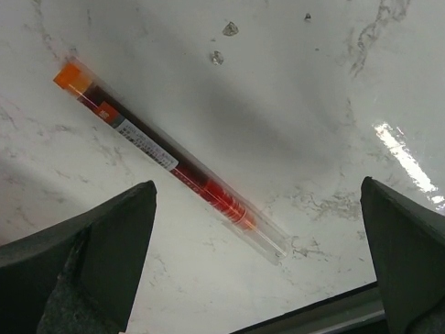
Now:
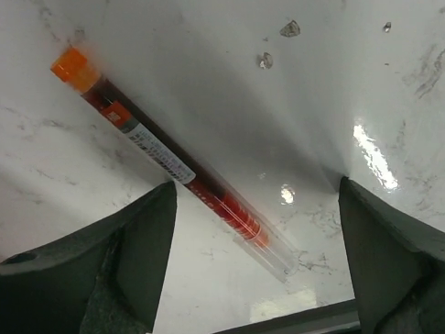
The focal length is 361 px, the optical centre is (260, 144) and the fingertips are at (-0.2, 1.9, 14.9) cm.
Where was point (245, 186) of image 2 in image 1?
[226, 171]
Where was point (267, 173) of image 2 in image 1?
[243, 159]
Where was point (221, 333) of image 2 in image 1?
out of view
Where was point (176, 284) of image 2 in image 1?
[187, 278]
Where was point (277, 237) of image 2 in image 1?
[267, 223]
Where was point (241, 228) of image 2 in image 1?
[227, 212]
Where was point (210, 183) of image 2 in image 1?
[192, 170]
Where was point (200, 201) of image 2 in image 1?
[188, 187]
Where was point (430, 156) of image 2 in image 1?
[383, 131]
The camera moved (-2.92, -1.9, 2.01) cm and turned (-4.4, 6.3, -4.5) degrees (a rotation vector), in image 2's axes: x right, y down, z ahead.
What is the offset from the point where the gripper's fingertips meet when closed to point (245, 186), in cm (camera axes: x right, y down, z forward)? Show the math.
Match in image 1: (226, 171)
Lens distortion: small
With the camera's turn undone = (226, 171) rotated by (4.4, -6.3, 4.5) degrees = (185, 139)
Disparity in x = 185 − 245 = -60 px
Pixels from centre = 185 − 260 = -75 px
Depth = (focal length × move right − pixels from centre × move ahead) / disparity = (361 × (-2.92) − (-75) × 2.01) / (-60) = (-1054.12 − (-150.75)) / (-60) = -903.37 / (-60) = 15.1 cm
Right of the camera = (x − centre x) × depth / focal length = (245 − 260) × 15.1 / 361 = -0.6 cm
Down from the camera = (y − centre y) × depth / focal length = (186 − 144) × 15.1 / 361 = 1.8 cm
Offset = (right, down, depth) − fingertips = (-0.6, 1.8, 15.1) − (-0.2, 1.9, 14.9) = (-0.4, -0.1, 0.2) cm
Between the fingers? yes
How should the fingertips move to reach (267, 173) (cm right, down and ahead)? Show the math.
Match in image 1: (243, 159)
Lens distortion: small
With the camera's turn undone = (243, 159) rotated by (4.4, -6.3, 4.5) degrees = (203, 128)
Disparity in x = 203 − 267 = -64 px
Pixels from centre = 203 − 260 = -57 px
Depth = (focal length × move right − pixels from centre × move ahead) / disparity = (361 × (-2.92) − (-57) × 2.01) / (-64) = (-1054.12 − (-114.57)) / (-64) = -939.55 / (-64) = 14.7 cm
Right of the camera = (x − centre x) × depth / focal length = (267 − 260) × 14.7 / 361 = 0.3 cm
Down from the camera = (y − centre y) × depth / focal length = (173 − 144) × 14.7 / 361 = 1.2 cm
Offset = (right, down, depth) − fingertips = (0.3, 1.2, 14.7) − (-0.2, 1.9, 14.9) = (0.5, -0.7, -0.2) cm
Between the fingers? yes
